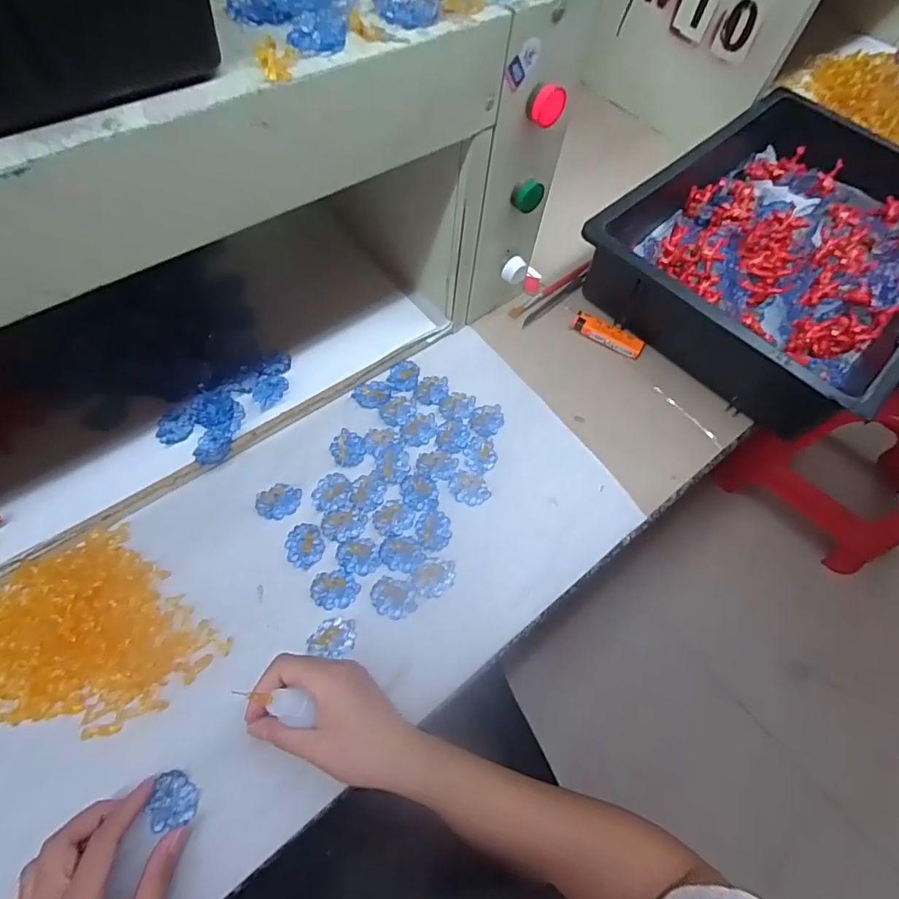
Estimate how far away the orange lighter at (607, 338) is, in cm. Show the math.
Opposite edges: (573, 318), (642, 351)
Physical size ~ 8.4 cm
Size in the image = sqrt((642 - 573)**2 + (351 - 318)**2) = 76 px
Focal length ~ 510 px
Depth = focal length * physical size / size in the image = 510 * 8.4 / 76 = 56.4 cm
